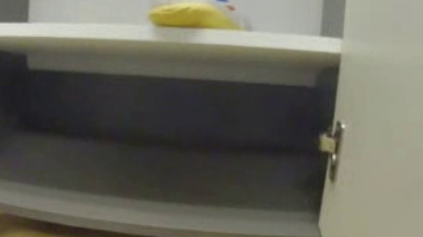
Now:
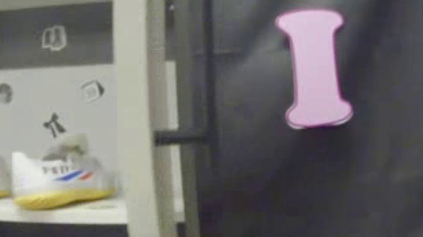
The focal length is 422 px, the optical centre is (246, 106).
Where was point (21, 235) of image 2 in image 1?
[110, 108]
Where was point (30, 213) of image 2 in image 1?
[173, 32]
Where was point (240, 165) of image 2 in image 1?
hidden
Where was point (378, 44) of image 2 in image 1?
out of view
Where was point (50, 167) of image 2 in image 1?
out of view
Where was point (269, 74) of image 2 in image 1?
out of view
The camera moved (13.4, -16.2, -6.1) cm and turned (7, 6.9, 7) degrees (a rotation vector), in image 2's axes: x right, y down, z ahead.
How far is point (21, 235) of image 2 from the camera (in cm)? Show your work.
In image 1: (110, 108)
Lens distortion: too large to triangulate
Estimated depth ≈ 68.5 cm
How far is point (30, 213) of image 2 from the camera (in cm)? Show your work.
In image 1: (173, 32)
Lens distortion: too large to triangulate
Estimated depth ≈ 43.3 cm
